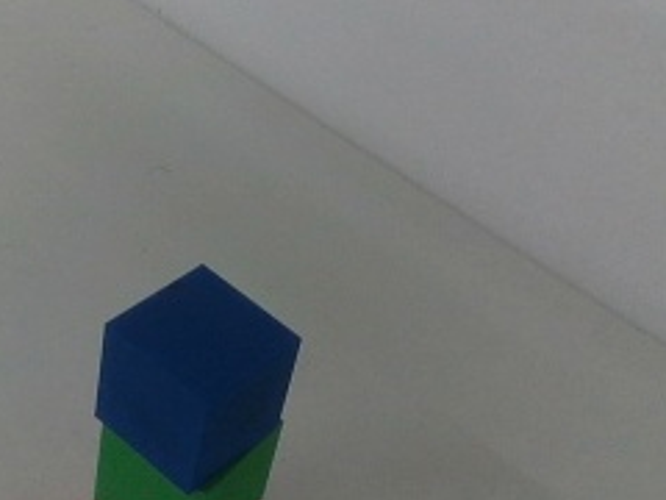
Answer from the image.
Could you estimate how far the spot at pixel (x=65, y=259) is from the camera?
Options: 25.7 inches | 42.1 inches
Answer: 25.7 inches
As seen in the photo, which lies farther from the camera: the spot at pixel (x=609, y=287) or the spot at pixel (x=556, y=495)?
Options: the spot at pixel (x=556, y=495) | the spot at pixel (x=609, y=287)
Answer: the spot at pixel (x=609, y=287)
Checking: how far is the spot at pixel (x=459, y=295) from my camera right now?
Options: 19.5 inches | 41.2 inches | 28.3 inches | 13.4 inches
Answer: 28.3 inches
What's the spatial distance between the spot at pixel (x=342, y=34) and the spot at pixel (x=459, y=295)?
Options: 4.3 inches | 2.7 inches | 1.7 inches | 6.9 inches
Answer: 6.9 inches
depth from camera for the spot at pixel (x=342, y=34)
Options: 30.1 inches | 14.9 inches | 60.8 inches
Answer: 30.1 inches
